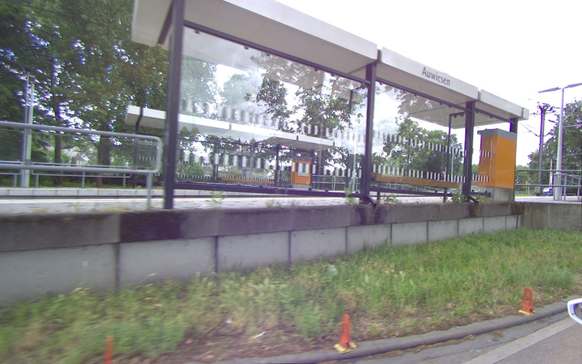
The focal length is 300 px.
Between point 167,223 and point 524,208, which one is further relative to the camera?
point 524,208

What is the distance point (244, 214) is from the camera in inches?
167

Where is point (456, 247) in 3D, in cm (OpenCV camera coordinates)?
(323, 120, 592)

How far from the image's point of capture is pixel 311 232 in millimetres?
5044

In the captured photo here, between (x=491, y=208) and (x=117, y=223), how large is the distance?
8630 mm

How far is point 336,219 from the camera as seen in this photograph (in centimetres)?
514

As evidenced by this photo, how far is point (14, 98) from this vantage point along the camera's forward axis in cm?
2244

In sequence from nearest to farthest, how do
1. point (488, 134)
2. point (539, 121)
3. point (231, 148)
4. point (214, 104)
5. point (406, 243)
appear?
point (214, 104)
point (406, 243)
point (488, 134)
point (539, 121)
point (231, 148)

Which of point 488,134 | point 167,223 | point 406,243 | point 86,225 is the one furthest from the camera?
point 488,134

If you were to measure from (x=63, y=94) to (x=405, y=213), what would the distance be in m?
22.0

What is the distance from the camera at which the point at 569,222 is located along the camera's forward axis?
8599 millimetres

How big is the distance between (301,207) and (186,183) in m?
1.77

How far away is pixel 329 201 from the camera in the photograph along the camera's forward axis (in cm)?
589

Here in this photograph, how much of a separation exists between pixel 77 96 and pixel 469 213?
21.8 meters

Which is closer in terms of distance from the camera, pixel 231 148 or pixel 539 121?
pixel 539 121

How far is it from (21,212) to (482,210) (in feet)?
29.8

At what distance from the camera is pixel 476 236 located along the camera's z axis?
22.5 ft

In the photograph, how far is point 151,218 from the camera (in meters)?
3.63

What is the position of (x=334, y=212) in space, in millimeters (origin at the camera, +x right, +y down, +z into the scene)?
(704, 472, 5140)

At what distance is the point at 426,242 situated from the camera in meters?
6.45

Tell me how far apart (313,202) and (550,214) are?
7771 mm

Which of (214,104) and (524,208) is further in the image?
(524,208)

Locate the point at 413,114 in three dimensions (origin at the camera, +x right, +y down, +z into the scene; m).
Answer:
(3.88, -2.17, 9.65)
